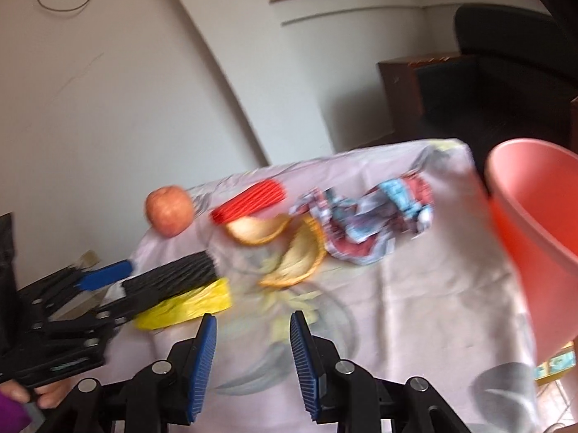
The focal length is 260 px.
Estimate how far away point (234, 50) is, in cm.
68.3
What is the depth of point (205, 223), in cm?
38.3
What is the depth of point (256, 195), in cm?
30.4
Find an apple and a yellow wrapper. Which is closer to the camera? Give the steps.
Apple: pixel (169, 207), depth ~ 36.5 cm
Yellow wrapper: pixel (210, 299), depth ~ 23.3 cm
Comparison: 23.3 < 36.5
Closer to the camera: yellow wrapper
